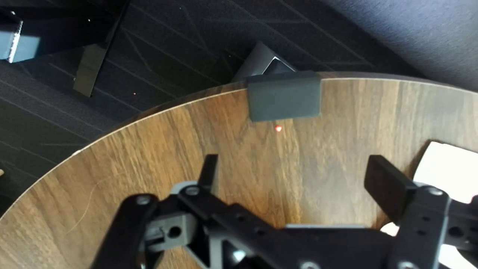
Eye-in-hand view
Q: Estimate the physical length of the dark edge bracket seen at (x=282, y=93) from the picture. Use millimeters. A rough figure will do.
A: I'd put the dark edge bracket seen at (x=282, y=93) at 50 millimetres.
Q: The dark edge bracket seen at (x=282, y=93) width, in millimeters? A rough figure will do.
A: 32 millimetres
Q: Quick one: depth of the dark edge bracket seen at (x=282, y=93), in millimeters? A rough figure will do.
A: It's about 188 millimetres away.
